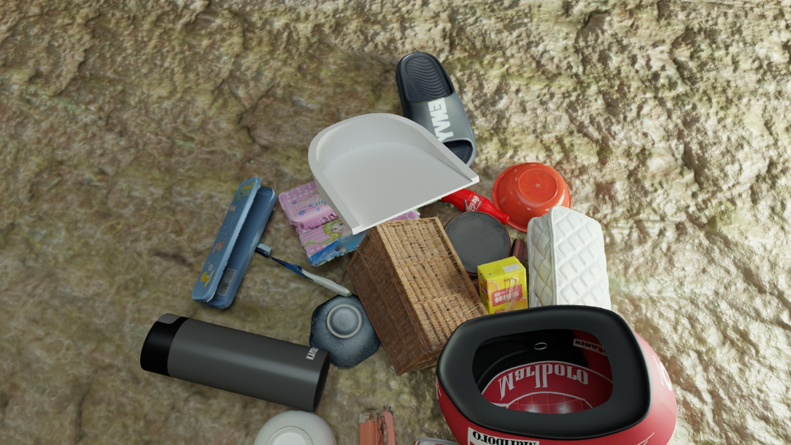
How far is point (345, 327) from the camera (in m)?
0.786
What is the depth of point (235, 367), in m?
0.736
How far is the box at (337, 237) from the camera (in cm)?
87.6
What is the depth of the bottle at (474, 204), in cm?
90.7
